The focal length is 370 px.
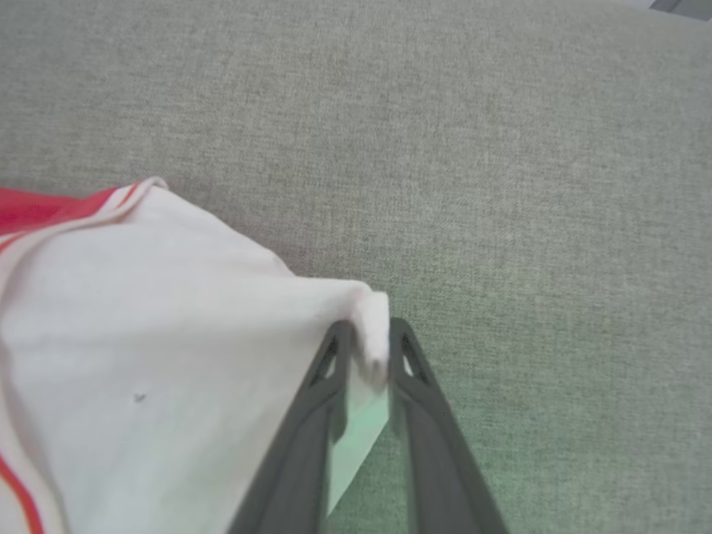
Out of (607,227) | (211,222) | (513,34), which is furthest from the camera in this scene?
(513,34)

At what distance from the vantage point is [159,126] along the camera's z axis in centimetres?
13.7

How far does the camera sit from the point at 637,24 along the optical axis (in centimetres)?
16.7

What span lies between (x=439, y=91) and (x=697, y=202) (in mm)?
113

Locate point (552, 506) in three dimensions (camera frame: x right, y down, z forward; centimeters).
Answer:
(6.2, 7.6, 11.5)

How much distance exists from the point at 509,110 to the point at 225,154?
11.3 centimetres

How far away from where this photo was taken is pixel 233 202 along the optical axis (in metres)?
0.13

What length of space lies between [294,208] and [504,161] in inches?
3.25

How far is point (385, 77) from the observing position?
0.486 ft

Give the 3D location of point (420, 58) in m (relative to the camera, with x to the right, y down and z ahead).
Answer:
(0.027, -0.086, 0.151)

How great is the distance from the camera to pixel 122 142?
135mm

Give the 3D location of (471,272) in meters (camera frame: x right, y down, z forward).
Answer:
(0.040, 0.002, 0.129)

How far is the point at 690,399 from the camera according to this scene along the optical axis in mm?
124

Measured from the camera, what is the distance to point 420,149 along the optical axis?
0.460ft

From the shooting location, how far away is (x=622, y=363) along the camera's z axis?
4.93 inches

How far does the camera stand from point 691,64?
6.40 inches

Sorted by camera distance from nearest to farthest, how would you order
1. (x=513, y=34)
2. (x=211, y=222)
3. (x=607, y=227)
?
1. (x=211, y=222)
2. (x=607, y=227)
3. (x=513, y=34)

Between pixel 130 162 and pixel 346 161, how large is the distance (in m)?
0.08

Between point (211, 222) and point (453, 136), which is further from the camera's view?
point (453, 136)

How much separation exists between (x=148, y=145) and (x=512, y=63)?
0.494 ft

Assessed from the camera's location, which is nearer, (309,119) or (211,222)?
(211,222)

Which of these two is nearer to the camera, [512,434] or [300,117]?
[512,434]

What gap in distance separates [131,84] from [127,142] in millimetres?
26
